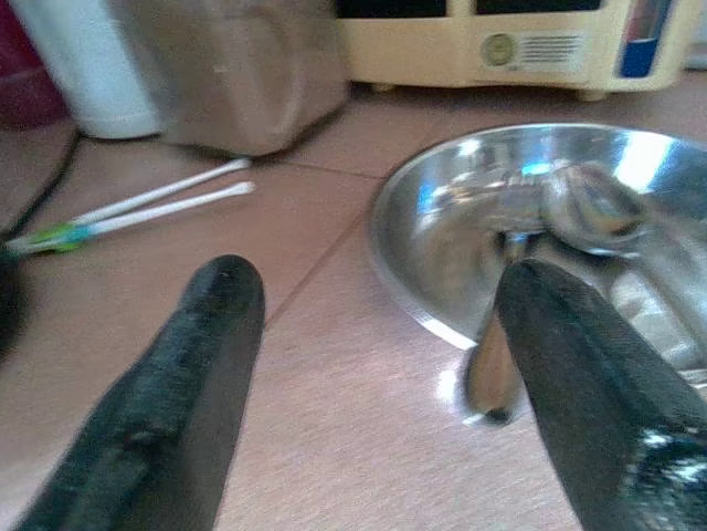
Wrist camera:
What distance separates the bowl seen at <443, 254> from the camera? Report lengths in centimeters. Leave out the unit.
21.5
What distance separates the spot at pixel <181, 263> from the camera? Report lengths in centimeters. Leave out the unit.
23.9
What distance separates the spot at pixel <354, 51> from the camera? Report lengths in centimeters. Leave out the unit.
33.1
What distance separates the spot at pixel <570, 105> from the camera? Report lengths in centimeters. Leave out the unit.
30.9
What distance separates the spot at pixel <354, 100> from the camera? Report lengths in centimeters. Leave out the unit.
36.3
